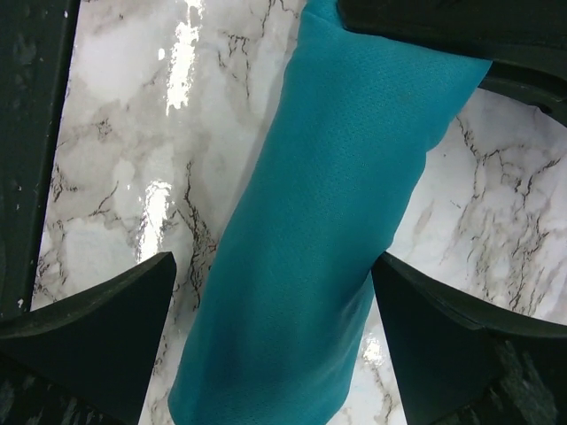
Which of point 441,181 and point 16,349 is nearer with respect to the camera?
point 16,349

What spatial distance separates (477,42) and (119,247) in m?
0.171

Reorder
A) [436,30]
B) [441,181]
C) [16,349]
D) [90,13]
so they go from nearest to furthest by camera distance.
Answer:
[16,349]
[436,30]
[90,13]
[441,181]

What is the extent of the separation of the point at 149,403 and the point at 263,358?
0.100 metres

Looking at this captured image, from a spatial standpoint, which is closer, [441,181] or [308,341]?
[308,341]

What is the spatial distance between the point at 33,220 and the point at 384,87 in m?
0.168

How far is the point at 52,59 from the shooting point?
15.4cm

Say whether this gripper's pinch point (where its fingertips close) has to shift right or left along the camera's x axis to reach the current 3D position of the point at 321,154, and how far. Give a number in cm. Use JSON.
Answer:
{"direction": "right", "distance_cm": 1.8}

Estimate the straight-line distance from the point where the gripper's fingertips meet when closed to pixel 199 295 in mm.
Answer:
52

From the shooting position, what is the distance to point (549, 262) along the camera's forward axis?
19.3cm

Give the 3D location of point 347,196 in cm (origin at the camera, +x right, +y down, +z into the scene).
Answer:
(2.2, -0.6, 12.2)

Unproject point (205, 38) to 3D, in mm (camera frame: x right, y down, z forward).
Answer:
(-37, -80, 158)

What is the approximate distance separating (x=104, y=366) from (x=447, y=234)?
166 millimetres

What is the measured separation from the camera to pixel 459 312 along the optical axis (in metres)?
0.081

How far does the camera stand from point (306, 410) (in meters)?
0.138

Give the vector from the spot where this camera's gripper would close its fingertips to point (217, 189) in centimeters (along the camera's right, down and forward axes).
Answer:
(-2.7, -3.2, 2.0)

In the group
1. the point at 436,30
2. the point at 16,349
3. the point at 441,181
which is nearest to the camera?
the point at 16,349

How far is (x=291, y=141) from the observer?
129 mm

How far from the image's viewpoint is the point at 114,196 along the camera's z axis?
6.52 inches

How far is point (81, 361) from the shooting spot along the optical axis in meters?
0.082

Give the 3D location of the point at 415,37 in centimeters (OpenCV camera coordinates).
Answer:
(4.5, -6.2, 12.0)

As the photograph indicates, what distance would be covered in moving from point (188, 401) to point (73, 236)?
0.095 meters

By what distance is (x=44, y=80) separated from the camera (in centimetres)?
15.5

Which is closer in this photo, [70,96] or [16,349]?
[16,349]

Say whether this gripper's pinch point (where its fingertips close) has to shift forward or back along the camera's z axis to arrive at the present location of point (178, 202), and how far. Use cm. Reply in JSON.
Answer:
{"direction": "forward", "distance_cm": 2.0}

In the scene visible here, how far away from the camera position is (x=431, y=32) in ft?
0.385

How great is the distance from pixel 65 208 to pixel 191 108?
7.7 centimetres
